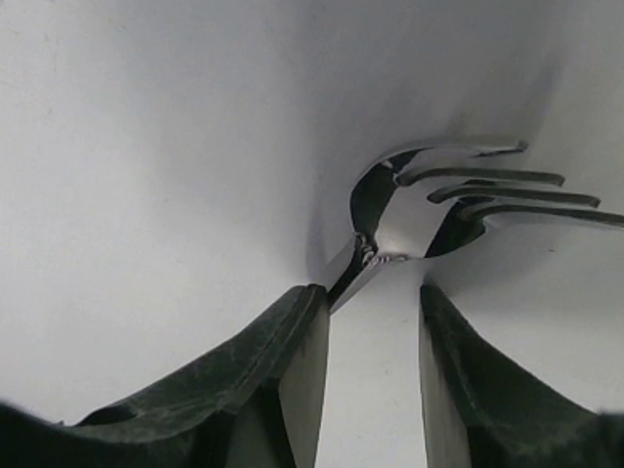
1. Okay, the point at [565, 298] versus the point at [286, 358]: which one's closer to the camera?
It looks like the point at [286, 358] is nearer.
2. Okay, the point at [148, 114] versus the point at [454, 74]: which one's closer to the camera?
It looks like the point at [454, 74] is nearer.
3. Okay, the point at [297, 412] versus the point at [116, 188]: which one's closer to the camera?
It looks like the point at [297, 412] is nearer.
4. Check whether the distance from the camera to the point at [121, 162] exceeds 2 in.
yes
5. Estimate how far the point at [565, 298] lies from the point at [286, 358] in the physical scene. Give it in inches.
approx 2.7 in
